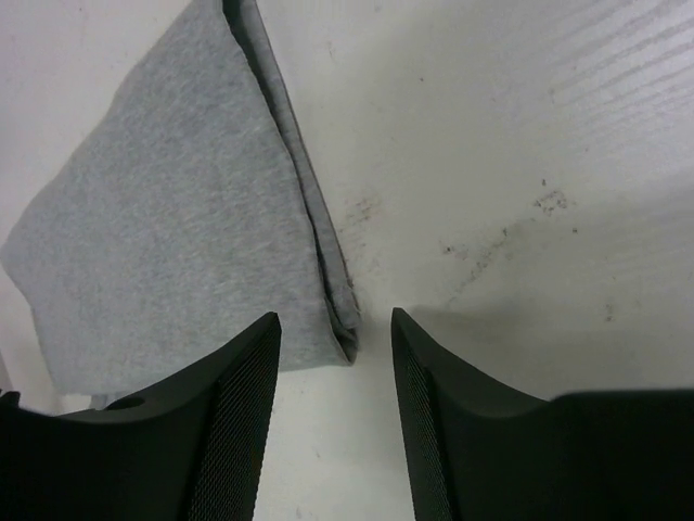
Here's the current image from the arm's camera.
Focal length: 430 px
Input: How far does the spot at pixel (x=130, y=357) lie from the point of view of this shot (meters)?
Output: 0.333
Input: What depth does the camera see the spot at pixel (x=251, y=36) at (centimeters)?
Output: 17.7
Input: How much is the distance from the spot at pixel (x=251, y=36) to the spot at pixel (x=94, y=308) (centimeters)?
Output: 28.4
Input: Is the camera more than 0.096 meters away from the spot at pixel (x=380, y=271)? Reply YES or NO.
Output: YES
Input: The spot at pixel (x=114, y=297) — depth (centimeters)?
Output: 32.7
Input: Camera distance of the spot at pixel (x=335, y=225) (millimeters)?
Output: 171
